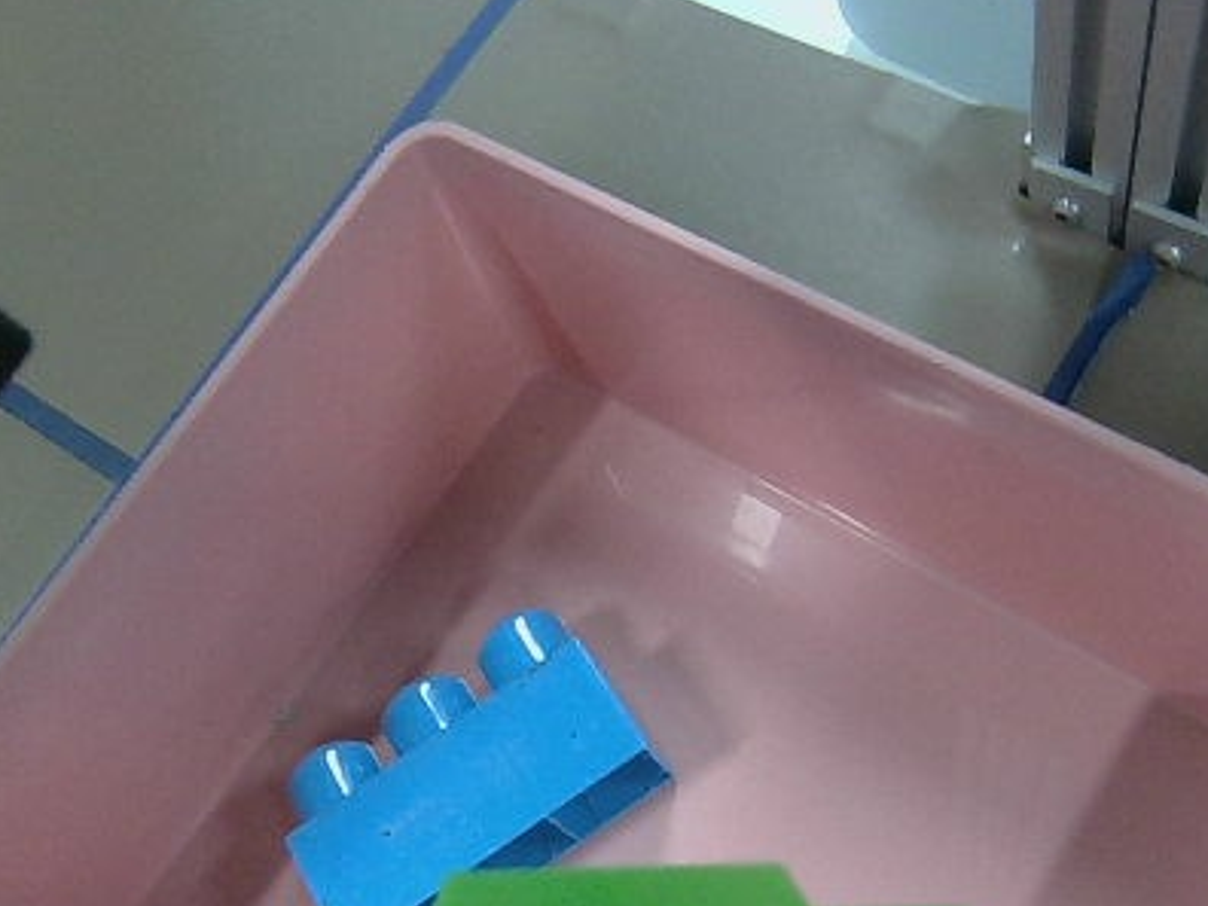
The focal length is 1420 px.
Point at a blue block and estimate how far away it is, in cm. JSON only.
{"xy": [504, 779], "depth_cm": 36.7}
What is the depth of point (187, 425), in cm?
34.6
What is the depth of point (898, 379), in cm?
31.3
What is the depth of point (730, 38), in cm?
47.6
